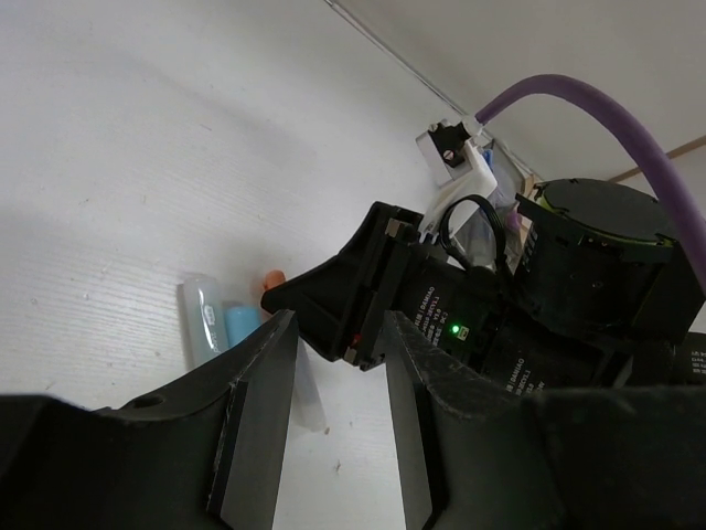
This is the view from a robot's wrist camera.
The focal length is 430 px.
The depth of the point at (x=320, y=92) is 45 centimeters.
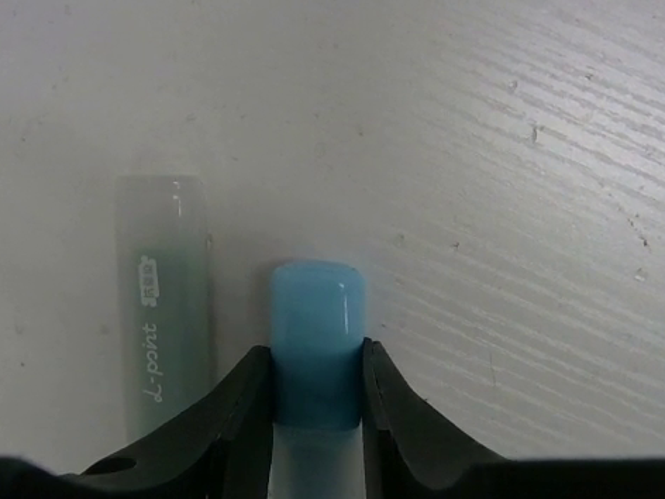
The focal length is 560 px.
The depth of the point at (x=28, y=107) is 16 centimeters.
